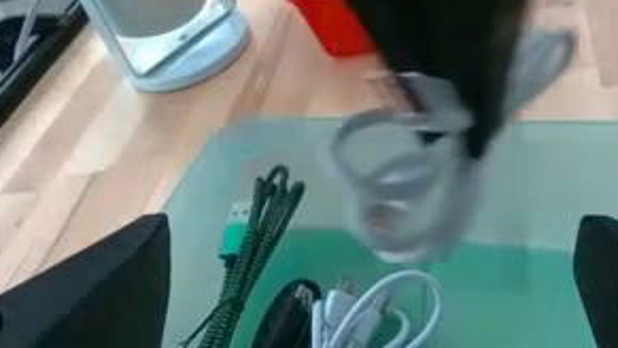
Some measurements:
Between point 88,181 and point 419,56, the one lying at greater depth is point 88,181.
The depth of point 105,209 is 42.9 centimetres.
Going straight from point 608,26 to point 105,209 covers 32.8 centimetres.
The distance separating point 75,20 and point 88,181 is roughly 24.8 centimetres.
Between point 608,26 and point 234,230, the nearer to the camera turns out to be point 234,230.
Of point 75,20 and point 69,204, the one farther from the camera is point 75,20.
